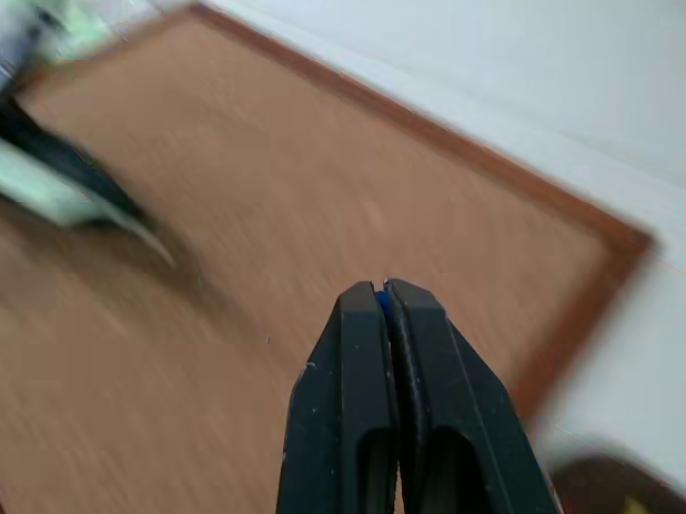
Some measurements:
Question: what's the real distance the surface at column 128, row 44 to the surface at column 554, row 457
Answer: Roughly 15.9 in

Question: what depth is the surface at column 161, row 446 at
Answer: Roughly 6.9 in

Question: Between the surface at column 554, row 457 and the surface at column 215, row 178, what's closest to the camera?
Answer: The surface at column 554, row 457

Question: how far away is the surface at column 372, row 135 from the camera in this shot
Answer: Roughly 10.7 in

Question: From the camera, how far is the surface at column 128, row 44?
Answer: Roughly 13.9 in

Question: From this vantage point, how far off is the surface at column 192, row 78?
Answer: Roughly 12.6 in

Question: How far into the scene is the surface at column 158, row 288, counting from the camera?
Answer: Roughly 8.6 in

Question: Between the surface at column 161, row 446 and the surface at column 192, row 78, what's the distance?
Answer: Roughly 10.2 in

